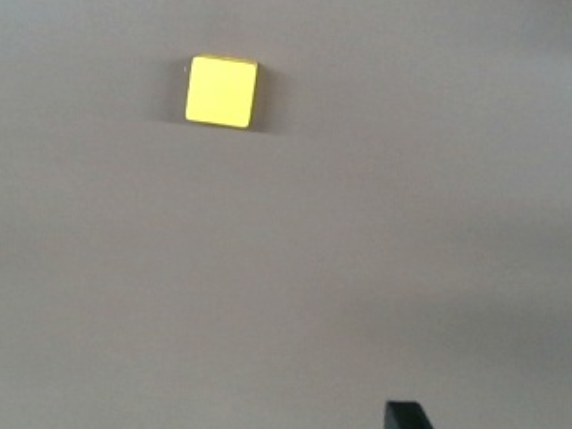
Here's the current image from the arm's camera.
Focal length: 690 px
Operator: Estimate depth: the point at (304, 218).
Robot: 60.8 cm
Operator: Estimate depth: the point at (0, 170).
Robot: 59.8 cm
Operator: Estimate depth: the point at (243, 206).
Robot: 60.5 cm
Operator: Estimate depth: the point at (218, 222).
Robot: 61.0 cm
